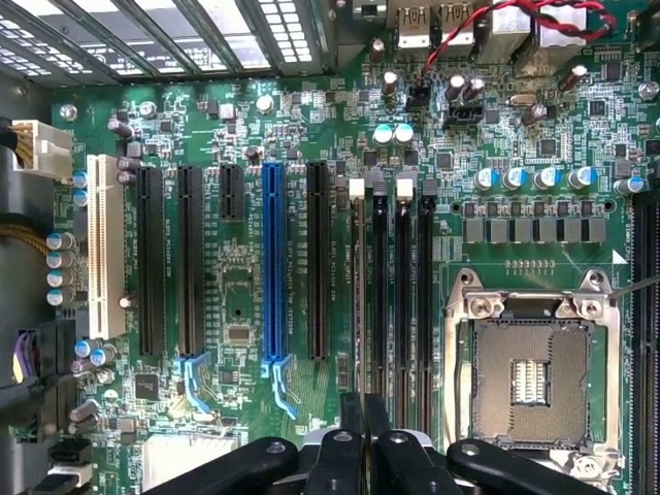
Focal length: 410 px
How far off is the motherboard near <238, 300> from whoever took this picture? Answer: about 19.7 cm
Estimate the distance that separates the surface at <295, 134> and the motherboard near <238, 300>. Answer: about 8.4 cm
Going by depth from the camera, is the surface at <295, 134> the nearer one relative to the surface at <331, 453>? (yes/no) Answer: no
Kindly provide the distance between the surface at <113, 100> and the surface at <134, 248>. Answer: about 7.4 cm
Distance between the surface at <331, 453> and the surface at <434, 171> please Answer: about 13.5 cm
